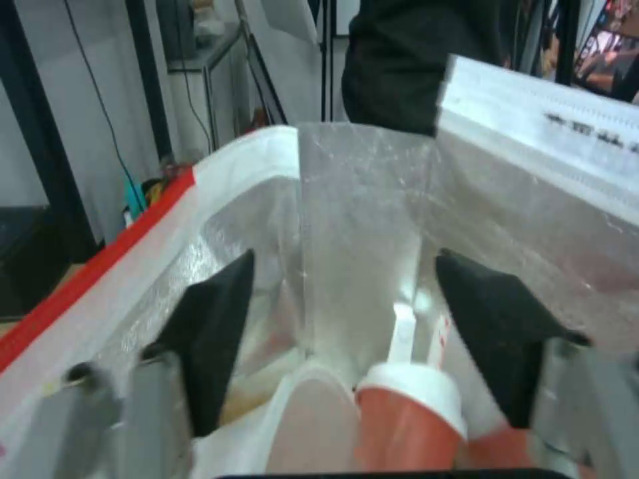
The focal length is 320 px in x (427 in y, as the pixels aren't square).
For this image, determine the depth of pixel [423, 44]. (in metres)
The distance from the camera to pixel [423, 44] is 0.554 metres.
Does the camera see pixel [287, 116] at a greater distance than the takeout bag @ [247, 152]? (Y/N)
Y.
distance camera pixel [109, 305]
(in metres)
Pixel [109, 305] lies at roughly 0.163 metres from the camera.
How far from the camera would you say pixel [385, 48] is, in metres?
Pixel [385, 48] appears at a camera distance of 0.590 metres.
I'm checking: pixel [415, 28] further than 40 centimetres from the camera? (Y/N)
Y.
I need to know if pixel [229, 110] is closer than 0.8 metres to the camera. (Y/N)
N.
